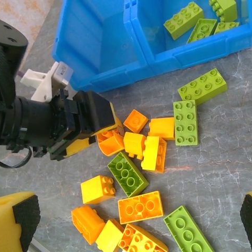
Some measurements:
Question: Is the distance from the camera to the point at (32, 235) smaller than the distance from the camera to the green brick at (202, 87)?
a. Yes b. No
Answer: a

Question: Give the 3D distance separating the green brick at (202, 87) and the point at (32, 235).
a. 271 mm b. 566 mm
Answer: a

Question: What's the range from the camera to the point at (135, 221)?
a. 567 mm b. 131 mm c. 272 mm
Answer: c

